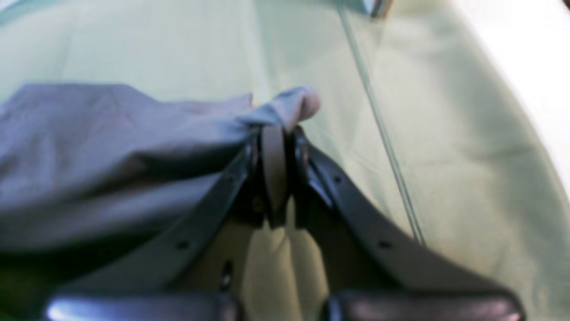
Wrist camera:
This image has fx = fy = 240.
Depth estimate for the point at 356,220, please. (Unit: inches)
2.5 inches
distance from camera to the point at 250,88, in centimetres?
30.2 centimetres
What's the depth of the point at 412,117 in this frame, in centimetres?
28.5 centimetres
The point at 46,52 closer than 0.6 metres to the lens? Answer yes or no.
yes
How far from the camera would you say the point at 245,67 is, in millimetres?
314 millimetres
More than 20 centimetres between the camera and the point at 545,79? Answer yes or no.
yes
